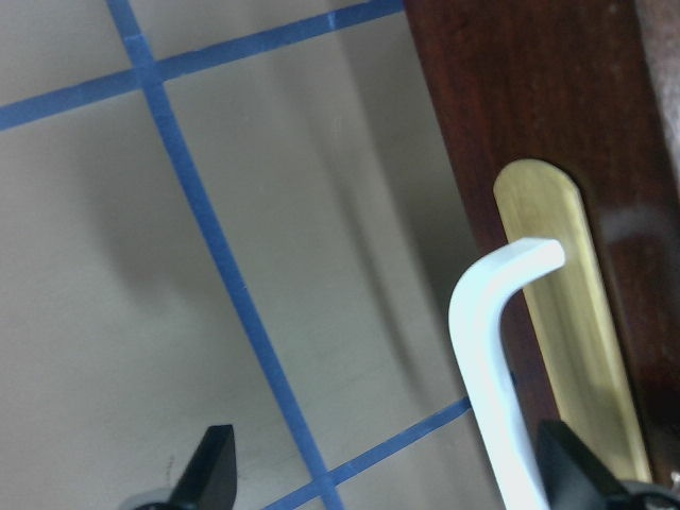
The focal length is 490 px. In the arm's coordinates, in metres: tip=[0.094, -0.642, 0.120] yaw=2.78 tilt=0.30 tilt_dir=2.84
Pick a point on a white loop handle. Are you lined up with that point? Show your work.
White loop handle: at (521, 262)
Where the gripper would land: (301, 340)
Gap right in the image ≈ 0.032 m
Gap up in the image ≈ 0.057 m
Image right, in the arm's axes = (cos(yaw), sin(yaw)) = (cos(2.78), sin(2.78)) = (-0.935, 0.354)
Image up, in the arm's axes = (-sin(yaw), cos(yaw)) = (-0.354, -0.935)
Move = gap right · image right + gap up · image up = 0.032 · (-0.935, 0.354) + 0.057 · (-0.354, -0.935) = (-0.050, -0.042) m
Goal = tip + move = (0.094, -0.642) + (-0.050, -0.042) = (0.044, -0.684) m
Length of the move = √((-0.050)² + (-0.042)²) = 0.065 m
Lined up (within 0.02 m)? 0.065 ≥ 0.02, so no
